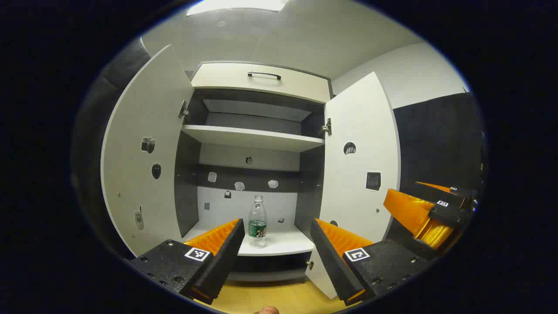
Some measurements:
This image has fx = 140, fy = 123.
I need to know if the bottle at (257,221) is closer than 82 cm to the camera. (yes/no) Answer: Yes.
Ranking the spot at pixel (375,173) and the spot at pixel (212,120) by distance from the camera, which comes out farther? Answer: The spot at pixel (212,120).
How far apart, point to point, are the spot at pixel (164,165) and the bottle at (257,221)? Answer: 33.5 cm.
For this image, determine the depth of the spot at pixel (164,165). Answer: 25.7 cm.
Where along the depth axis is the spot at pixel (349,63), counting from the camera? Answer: 118.0 cm.
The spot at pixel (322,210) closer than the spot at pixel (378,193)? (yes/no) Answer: No.
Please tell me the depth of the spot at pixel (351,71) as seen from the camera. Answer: 134.2 cm.
